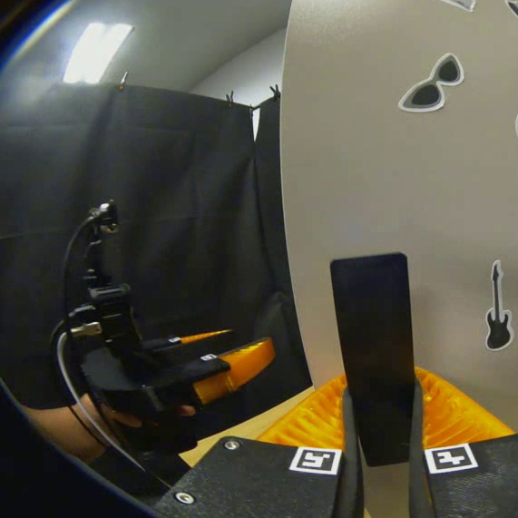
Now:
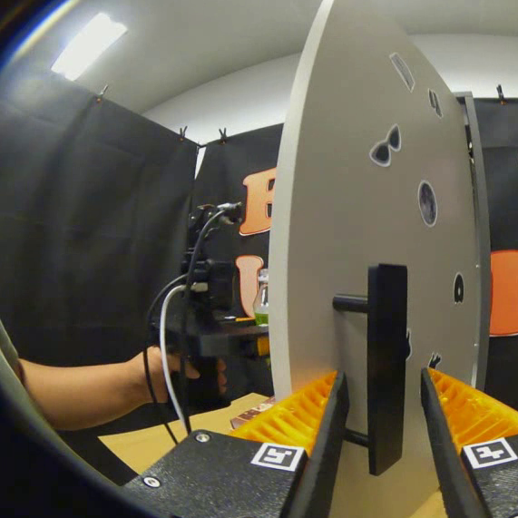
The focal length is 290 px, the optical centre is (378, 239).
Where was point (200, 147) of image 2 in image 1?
[253, 109]
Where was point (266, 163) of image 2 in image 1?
hidden
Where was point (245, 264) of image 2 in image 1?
hidden
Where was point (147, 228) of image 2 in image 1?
[213, 199]
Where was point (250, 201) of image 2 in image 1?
hidden
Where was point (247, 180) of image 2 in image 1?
hidden
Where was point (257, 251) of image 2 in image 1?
hidden
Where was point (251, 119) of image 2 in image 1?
hidden
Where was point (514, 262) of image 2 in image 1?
out of view
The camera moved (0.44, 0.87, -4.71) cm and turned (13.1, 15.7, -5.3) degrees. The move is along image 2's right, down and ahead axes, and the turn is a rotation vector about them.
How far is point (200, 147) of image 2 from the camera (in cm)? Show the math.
In image 1: (253, 109)
Lens distortion: too large to triangulate
Estimated depth ~ 92.3 cm
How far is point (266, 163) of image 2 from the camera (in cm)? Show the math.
In image 1: hidden, so can't triangulate
Estimated depth ~ 89.4 cm
